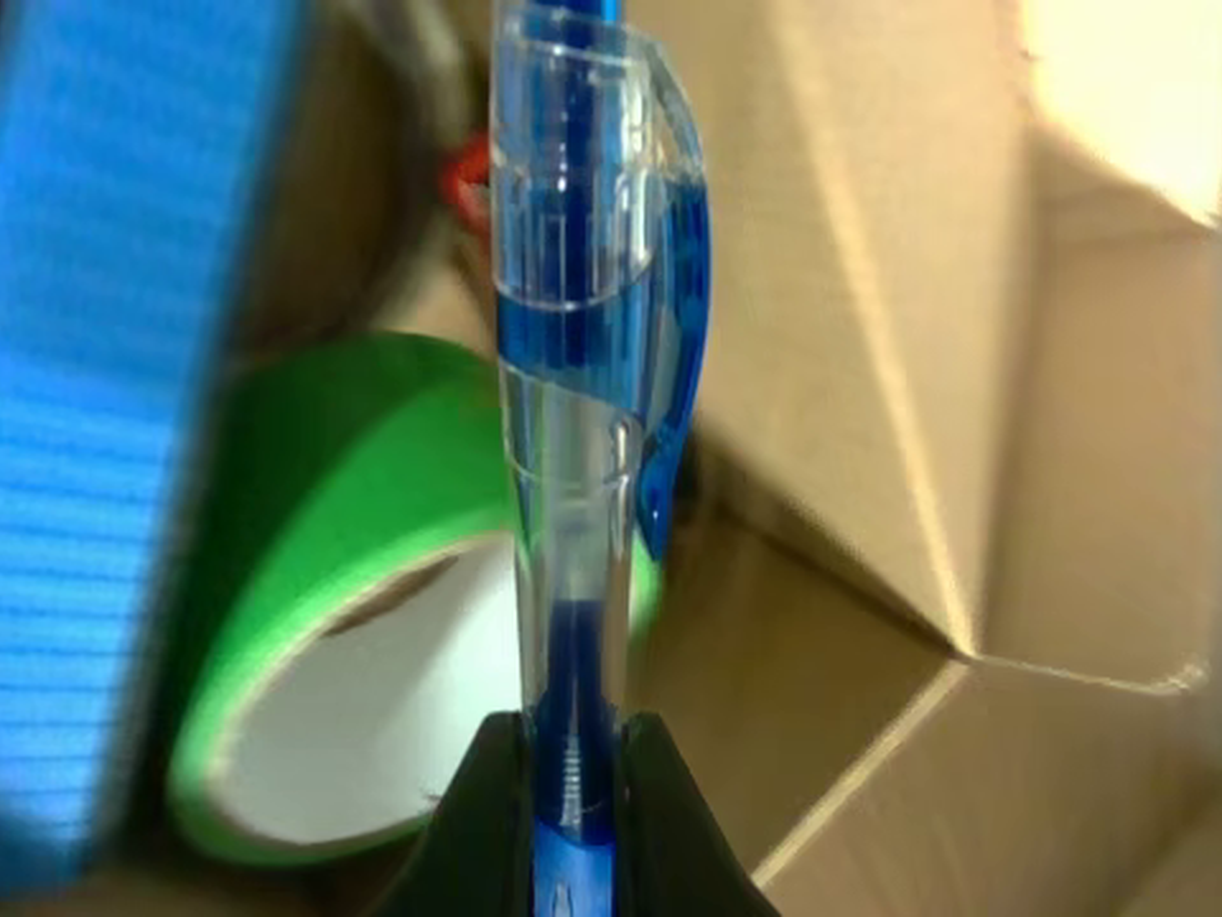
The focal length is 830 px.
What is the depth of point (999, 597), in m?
0.162
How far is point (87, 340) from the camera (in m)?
0.084
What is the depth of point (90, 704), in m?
0.097
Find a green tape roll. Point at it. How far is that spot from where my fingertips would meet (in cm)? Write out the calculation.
Where the fingertips would meet: pixel (574, 753), depth ≈ 9.5 cm
Green tape roll: pixel (278, 752), depth ≈ 12.9 cm
Ahead = object depth − fingertip depth = 12.9 − 9.5 = 3.4 cm
Right of the fingertips ≈ -4.6 cm
Down from the fingertips ≈ 1.2 cm
Distance = √(ahead² + right² + down²) = √(3.4² + (-4.6)² + 1.2²) = 5.8 cm
